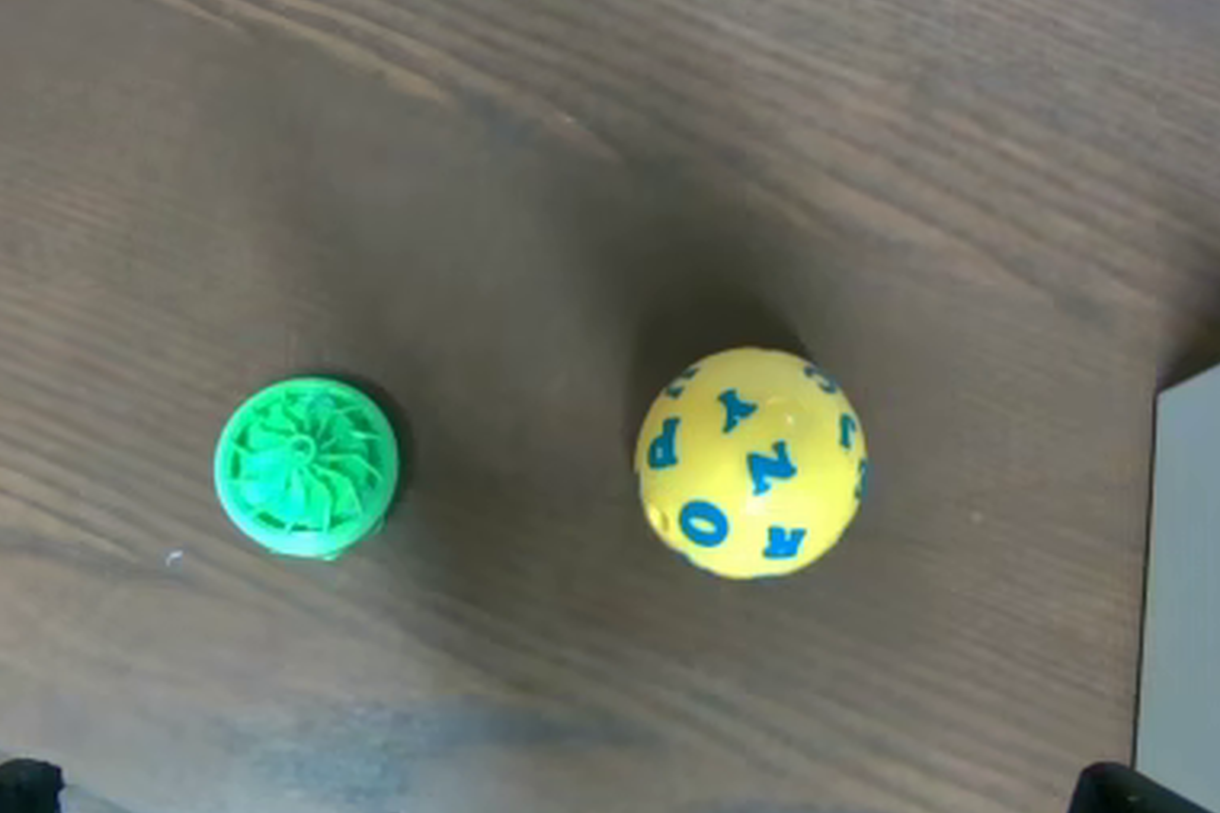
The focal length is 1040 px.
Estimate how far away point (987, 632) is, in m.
0.330
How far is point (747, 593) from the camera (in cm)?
32.5
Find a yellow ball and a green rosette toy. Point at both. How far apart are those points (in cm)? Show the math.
Yellow ball: at (750, 465), depth ≈ 26.9 cm
Green rosette toy: at (305, 468), depth ≈ 29.3 cm
Difference across the image ≈ 12.1 cm
Depth difference = 29.3 − 26.9 = 2.4 cm
Total distance = √(difference across the image² + depth difference²) = √(12.1² + 2.4²) = 12.3 cm
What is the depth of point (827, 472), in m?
0.273
